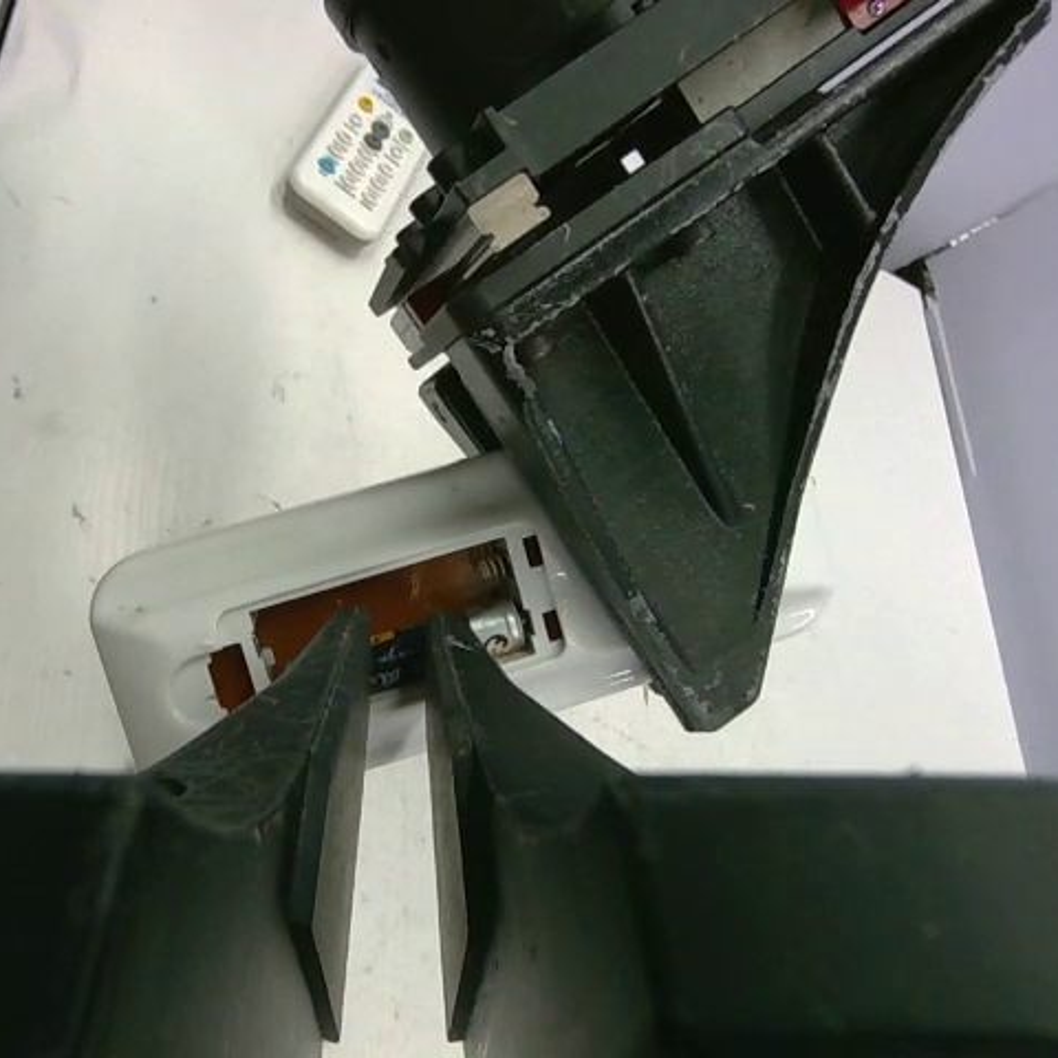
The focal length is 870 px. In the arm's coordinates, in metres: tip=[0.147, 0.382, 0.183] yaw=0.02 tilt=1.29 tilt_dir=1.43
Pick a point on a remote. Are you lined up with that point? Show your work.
Remote: pixel (164, 618)
Spot straight below the gripper: (394, 635)
Error right in the image ≈ -0.037 m
Error up in the image ≈ 0.000 m
Image right, in the arm's axes = (cos(yaw), sin(yaw)) = (cos(0.02), sin(0.02)) = (1.000, 0.020)
Image up, in the arm's axes = (-sin(yaw), cos(yaw)) = (-0.020, 1.000)
Move = error right × image right + error up × image up = -0.037 × (1.000, 0.020) + 0.000 × (-0.020, 1.000) = (-0.037, -0.001) m
Goal = tip + move = (0.147, 0.382) + (-0.037, -0.001) = (0.110, 0.381) m
Length of the move = √((-0.037)² + (-0.001)²) = 0.037 m
Lined up (within 0.02 m)? 0.037 ≥ 0.02, so no
